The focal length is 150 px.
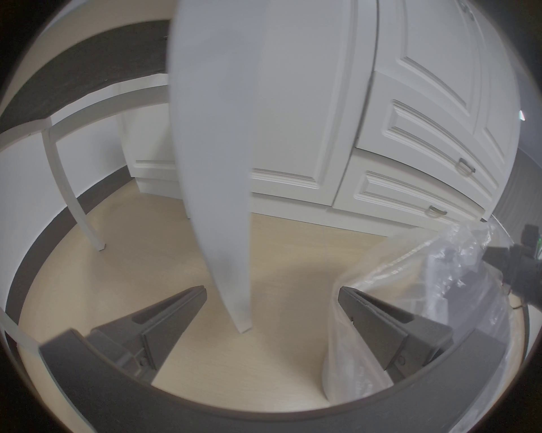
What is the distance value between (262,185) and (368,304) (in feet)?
1.26

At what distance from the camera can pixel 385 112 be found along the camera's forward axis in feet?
0.73

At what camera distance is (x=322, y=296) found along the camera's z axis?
0.29m

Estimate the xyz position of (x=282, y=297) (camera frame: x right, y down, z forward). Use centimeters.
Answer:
(2.6, 16.9, 28.5)

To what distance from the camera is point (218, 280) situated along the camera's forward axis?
8.1cm

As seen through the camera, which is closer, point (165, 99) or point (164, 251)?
point (165, 99)

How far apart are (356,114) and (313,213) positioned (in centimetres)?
29.8

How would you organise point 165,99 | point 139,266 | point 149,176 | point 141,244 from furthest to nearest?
point 149,176
point 141,244
point 139,266
point 165,99

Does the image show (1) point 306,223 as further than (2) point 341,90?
Yes

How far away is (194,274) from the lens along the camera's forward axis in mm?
299

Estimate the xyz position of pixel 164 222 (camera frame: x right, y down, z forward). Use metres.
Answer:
(-0.343, 0.019, 0.413)

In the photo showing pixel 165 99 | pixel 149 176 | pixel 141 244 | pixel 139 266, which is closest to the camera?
pixel 165 99

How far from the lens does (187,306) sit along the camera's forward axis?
69 mm

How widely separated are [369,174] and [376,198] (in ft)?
0.27

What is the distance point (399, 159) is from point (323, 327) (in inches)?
16.66

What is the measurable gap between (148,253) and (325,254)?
1.603 feet

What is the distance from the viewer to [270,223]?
18.10 inches

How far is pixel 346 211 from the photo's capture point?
0.42 meters

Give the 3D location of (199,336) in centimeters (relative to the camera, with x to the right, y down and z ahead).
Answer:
(-13.0, 21.7, 20.3)

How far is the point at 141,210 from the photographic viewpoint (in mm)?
443

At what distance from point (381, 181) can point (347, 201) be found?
0.369 feet

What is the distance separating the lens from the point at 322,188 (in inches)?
15.10

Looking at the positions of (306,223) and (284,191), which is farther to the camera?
(306,223)
